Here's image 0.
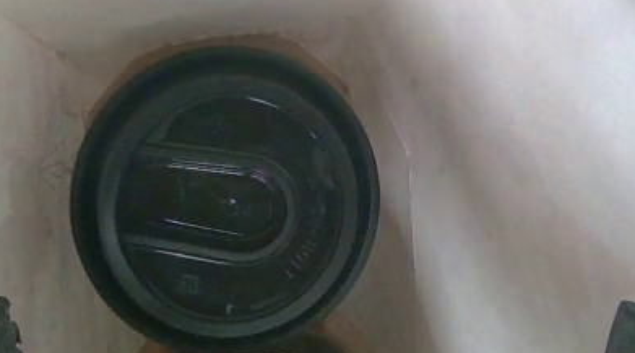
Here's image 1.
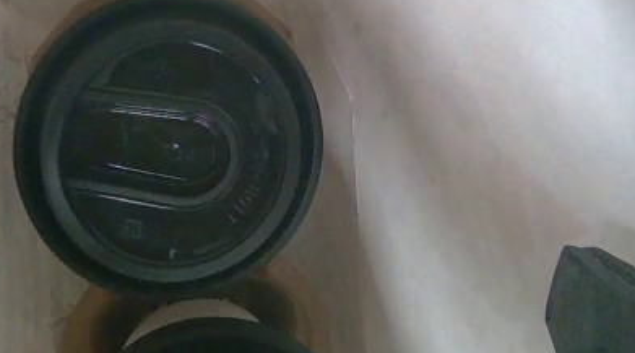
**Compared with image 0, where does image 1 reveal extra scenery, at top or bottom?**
Bottom

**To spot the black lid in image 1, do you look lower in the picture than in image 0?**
No

